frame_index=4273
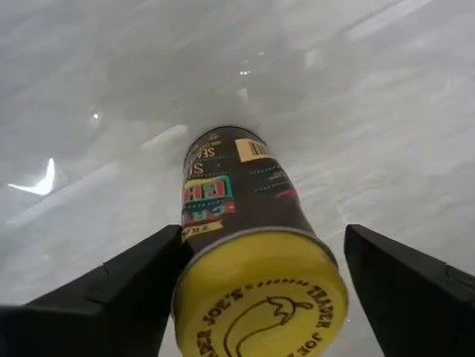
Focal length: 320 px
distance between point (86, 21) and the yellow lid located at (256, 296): 13.5 cm
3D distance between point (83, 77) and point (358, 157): 15.1 cm
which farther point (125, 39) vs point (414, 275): Point (125, 39)
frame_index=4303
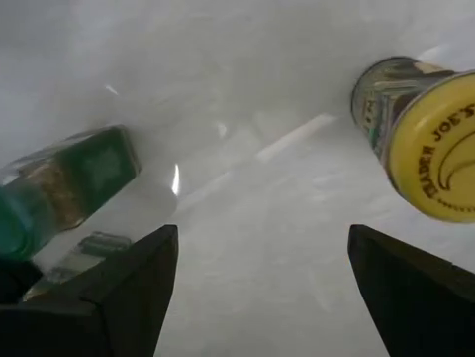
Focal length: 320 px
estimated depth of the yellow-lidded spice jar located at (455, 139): 10.1 cm
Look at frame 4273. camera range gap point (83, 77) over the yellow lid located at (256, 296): 6.9 cm
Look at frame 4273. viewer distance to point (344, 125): 17.7 cm
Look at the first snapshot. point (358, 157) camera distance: 18.6 cm
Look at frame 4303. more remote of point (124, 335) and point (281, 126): Point (281, 126)
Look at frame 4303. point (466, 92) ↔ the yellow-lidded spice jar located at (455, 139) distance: 1.4 cm
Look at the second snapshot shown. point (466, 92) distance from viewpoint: 9.6 cm
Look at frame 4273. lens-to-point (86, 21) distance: 14.0 cm
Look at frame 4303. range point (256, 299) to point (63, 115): 22.0 cm
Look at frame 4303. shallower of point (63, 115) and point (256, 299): Point (63, 115)
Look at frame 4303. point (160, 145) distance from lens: 23.9 cm
